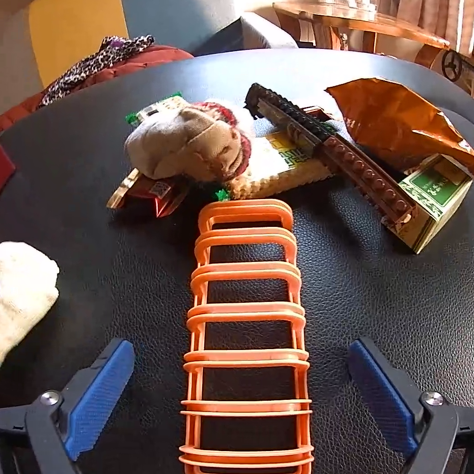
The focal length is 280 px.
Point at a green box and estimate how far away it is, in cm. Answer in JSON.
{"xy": [439, 185], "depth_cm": 12.8}
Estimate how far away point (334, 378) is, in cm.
11.1
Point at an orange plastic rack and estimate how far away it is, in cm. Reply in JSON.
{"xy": [197, 459], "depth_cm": 8.2}
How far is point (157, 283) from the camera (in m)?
0.146
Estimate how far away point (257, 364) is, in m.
0.095
